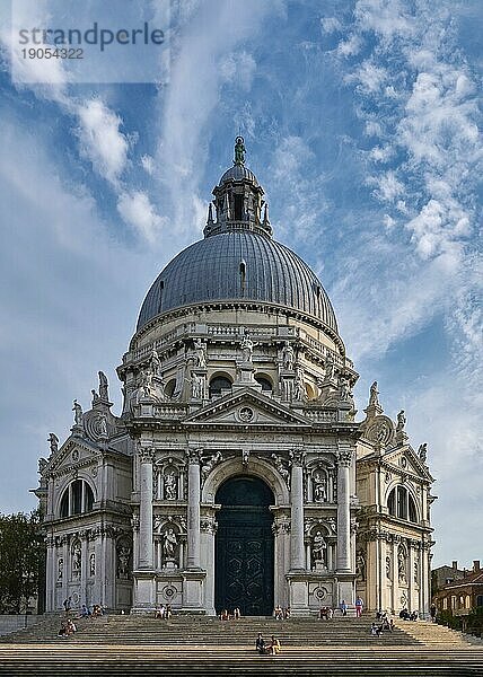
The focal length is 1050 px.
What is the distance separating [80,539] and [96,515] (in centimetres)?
212

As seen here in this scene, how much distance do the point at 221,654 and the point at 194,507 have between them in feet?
47.8

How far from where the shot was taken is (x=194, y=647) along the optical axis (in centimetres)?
4166

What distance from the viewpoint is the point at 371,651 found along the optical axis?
40.8 metres

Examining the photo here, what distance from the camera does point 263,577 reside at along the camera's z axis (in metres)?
53.6

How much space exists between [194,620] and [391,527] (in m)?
17.3

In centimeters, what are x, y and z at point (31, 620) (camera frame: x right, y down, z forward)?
(-1163, 1556, 5812)

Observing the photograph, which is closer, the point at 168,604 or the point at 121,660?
the point at 121,660

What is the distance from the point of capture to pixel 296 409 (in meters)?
55.2

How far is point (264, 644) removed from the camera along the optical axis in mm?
40531

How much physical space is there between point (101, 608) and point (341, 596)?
41.1 feet

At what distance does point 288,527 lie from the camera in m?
53.3

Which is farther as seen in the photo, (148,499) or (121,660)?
(148,499)

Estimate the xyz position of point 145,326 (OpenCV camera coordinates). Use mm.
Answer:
(-6323, -777, 68938)

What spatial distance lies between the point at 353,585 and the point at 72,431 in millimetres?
19730

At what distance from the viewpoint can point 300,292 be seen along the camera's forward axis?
6831 cm

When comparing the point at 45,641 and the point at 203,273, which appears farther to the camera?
the point at 203,273

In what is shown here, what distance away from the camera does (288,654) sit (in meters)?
38.9

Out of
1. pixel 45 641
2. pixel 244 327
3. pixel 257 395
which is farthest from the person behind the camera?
pixel 244 327

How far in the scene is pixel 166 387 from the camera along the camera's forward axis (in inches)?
2539

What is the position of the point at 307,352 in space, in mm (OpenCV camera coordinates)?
(4079, 872, 65000)

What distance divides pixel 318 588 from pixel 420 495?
49.7 feet

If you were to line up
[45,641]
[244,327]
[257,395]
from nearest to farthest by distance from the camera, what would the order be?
1. [45,641]
2. [257,395]
3. [244,327]
